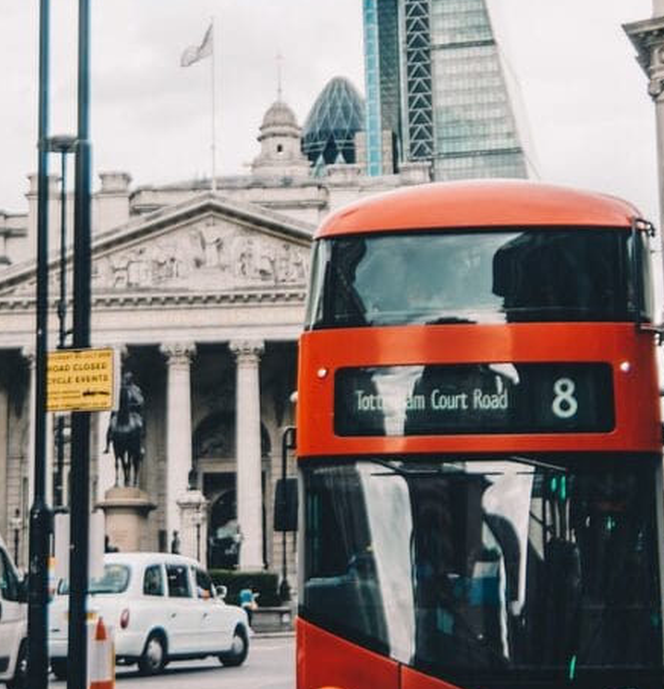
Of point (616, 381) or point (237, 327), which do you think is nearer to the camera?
point (616, 381)

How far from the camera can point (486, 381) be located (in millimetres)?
9564

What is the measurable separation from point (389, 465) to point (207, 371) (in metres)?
63.0

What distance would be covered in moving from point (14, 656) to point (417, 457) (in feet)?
39.7

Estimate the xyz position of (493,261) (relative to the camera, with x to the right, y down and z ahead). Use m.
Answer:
(1.06, -0.54, 10.14)

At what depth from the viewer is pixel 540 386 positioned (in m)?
9.55

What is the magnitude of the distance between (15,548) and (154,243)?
14607 mm

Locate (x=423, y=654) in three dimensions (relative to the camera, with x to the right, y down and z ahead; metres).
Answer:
(0.55, 1.88, 9.33)

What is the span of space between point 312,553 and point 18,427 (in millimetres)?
64642

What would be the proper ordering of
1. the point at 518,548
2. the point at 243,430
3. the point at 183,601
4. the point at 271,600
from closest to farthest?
the point at 518,548 → the point at 183,601 → the point at 271,600 → the point at 243,430

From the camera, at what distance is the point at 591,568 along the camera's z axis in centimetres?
929

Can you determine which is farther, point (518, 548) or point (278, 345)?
point (278, 345)

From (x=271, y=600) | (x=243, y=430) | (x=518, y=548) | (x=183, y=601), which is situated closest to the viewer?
(x=518, y=548)

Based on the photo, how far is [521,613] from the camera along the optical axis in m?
9.27

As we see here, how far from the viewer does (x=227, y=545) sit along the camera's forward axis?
7068 centimetres

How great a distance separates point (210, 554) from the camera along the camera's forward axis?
71308mm

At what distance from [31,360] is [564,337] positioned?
5965cm

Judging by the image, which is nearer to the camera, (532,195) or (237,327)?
(532,195)

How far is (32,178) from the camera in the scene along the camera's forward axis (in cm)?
7385

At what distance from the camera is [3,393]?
7120 cm

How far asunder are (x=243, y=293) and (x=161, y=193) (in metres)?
10.2

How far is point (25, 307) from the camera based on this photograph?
67717 mm

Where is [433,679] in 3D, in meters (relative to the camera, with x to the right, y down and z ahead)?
(0.61, 2.02, 9.29)
